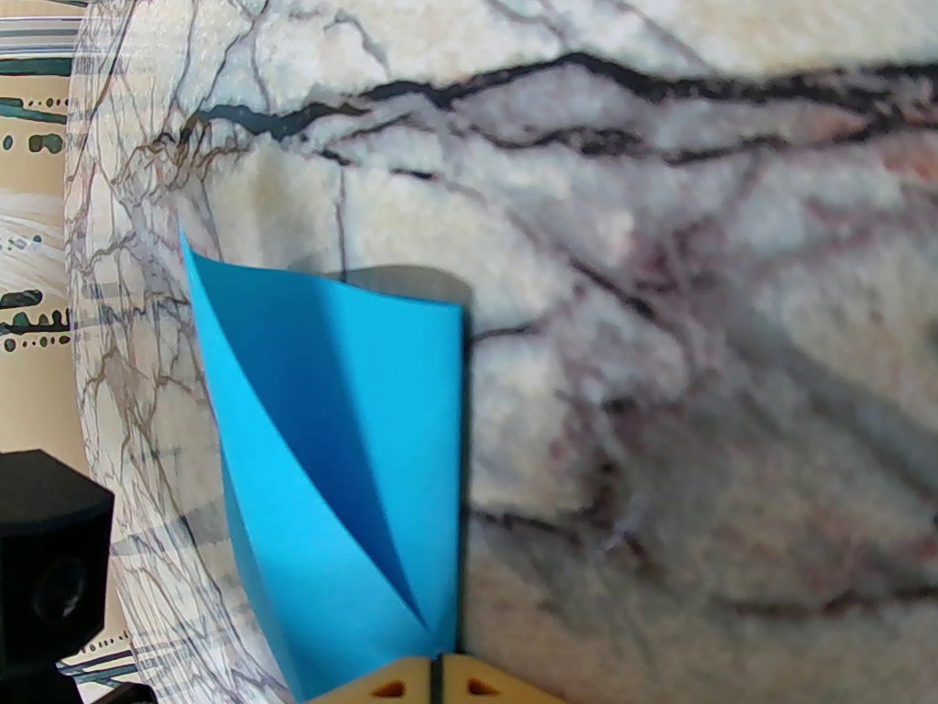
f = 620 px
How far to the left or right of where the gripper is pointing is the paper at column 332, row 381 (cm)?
left 2.0
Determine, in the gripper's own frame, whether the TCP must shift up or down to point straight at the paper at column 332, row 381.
up
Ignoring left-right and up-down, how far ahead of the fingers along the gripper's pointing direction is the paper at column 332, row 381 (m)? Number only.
0.028
